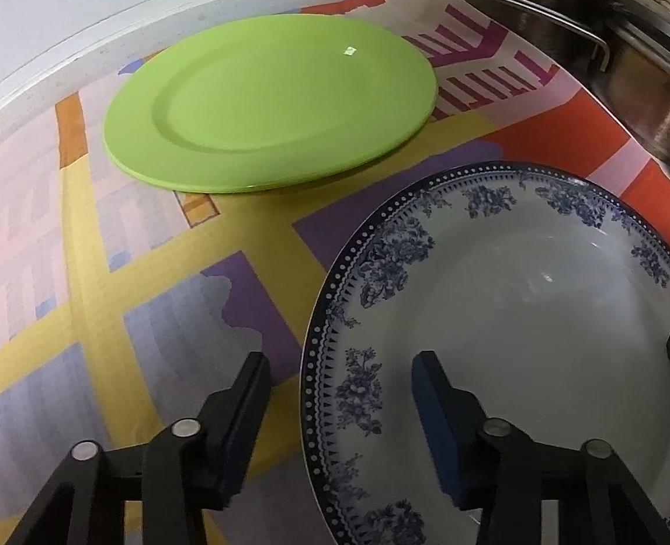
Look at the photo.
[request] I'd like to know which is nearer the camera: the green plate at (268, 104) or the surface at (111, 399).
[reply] The surface at (111, 399) is in front.
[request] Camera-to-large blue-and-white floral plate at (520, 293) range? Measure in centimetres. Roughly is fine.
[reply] Roughly 14 cm.
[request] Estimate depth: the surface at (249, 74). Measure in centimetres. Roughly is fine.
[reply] Depth: 22 cm.
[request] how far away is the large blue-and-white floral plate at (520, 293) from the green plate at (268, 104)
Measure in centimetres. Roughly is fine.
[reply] About 18 cm, straight-line.
